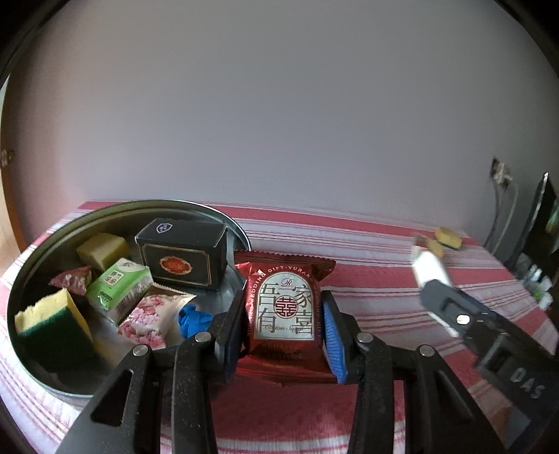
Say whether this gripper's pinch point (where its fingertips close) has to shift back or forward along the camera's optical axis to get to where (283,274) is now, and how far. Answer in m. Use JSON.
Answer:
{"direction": "back", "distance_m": 0.025}

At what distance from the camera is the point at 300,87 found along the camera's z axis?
1.119 feet

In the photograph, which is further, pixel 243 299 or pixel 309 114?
pixel 309 114

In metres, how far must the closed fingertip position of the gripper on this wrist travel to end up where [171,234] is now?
0.125

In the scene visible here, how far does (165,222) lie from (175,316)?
0.326ft

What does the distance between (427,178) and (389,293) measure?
15.83 inches

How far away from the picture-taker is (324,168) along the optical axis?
43.4cm

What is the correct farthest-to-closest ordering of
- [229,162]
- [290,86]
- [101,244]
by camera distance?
[229,162]
[290,86]
[101,244]

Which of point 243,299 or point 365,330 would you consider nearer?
point 243,299

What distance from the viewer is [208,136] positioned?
1.236ft

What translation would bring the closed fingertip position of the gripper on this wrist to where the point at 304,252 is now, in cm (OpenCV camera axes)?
(3.4, -1.5, 18.2)

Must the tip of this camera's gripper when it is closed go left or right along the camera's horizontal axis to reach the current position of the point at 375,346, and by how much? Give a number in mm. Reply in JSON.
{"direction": "right", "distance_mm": 36}

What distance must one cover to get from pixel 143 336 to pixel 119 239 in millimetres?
130

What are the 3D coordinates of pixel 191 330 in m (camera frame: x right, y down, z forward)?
(-0.065, 0.066, 0.136)

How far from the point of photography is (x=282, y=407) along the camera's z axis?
4.77 inches

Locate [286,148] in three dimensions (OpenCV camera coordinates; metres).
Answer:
(0.010, -0.182, 0.406)

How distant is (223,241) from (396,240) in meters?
0.342

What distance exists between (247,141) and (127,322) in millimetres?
370

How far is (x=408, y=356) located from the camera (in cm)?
6.6

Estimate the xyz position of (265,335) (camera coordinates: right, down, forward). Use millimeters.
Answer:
(-7, 43, 89)

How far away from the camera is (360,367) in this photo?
0.212 ft

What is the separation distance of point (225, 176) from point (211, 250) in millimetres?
285

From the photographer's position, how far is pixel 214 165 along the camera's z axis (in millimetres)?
410

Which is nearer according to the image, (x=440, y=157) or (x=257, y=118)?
(x=257, y=118)

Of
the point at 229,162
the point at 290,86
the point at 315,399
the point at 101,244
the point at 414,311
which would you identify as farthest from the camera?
the point at 229,162

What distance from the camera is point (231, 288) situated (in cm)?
20.7

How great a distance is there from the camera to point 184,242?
0.179m
